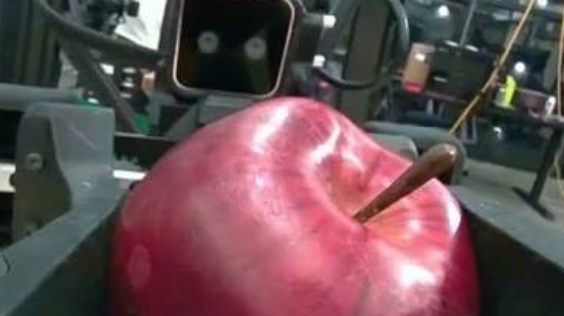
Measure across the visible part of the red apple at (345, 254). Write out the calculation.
Actual size ≈ 6.2 cm
Opposite edges: (113, 254), (471, 254)
Size in the image = 471 - 113 = 358 px
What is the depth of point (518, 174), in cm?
437.4
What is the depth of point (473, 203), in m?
0.100
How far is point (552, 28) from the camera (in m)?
4.241
